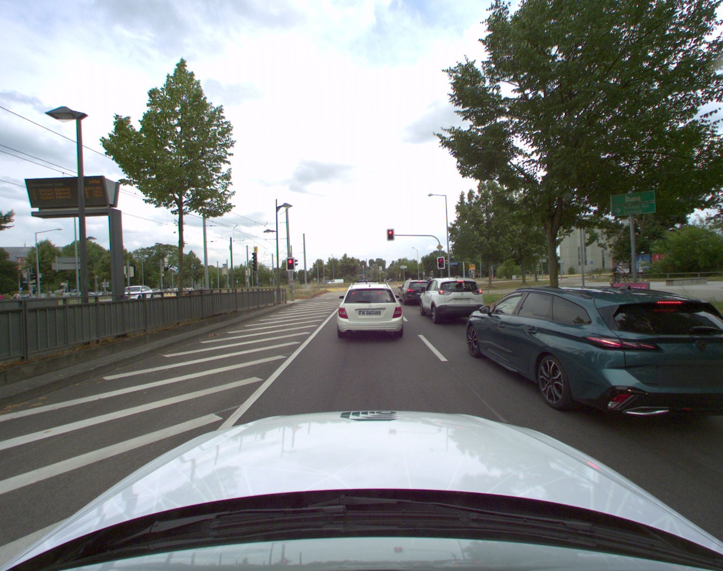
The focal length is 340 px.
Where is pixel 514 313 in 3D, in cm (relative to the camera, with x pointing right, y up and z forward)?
(233, -43, 519)

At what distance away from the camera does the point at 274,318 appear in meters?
14.1

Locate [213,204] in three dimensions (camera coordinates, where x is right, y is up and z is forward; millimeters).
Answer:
(-5096, 2729, 11707)

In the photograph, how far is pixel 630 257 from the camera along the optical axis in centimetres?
5138

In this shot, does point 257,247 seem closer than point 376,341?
No

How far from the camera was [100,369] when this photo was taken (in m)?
5.86

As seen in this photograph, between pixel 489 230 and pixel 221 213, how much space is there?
2945cm

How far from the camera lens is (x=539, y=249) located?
131 feet

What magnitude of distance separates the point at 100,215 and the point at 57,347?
306 centimetres

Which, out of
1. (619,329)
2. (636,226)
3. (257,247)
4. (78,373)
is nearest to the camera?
(619,329)

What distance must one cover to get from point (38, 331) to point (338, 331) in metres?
6.60

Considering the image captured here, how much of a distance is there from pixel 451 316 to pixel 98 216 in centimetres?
1041

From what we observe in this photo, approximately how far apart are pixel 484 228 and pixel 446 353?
2991 centimetres

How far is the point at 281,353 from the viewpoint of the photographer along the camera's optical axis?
7280 millimetres

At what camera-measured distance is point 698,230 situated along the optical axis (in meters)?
39.0

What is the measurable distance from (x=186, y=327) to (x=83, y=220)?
393 centimetres

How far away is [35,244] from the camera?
2649 inches

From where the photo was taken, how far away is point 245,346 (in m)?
8.11

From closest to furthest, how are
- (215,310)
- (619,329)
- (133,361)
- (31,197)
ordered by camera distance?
(619,329)
(133,361)
(31,197)
(215,310)

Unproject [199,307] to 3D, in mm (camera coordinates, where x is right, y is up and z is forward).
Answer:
(-5139, -682, 10844)

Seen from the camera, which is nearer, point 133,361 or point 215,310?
point 133,361

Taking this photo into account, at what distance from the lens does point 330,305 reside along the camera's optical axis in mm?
20933
